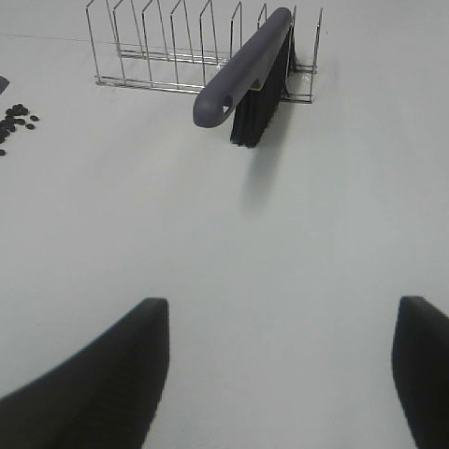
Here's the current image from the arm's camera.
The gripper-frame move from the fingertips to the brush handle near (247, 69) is 3 centimeters left, 4 centimeters up and 38 centimeters forward.
